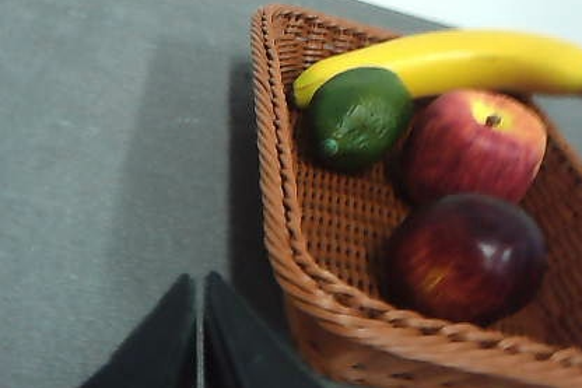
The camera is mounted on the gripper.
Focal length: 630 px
State the distance between the gripper fingertips and the red-and-yellow apple. about 0.25 metres
How far does the dark maroon plum sit from the gripper fingertips? about 0.19 metres
is the banana left of the jaws
(Y/N) N
